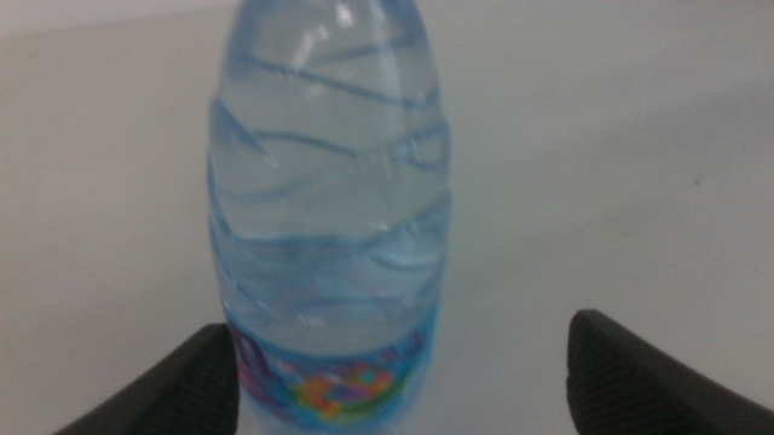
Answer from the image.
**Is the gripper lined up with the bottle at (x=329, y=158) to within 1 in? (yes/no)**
No

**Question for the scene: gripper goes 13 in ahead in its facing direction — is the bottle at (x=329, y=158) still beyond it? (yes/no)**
No

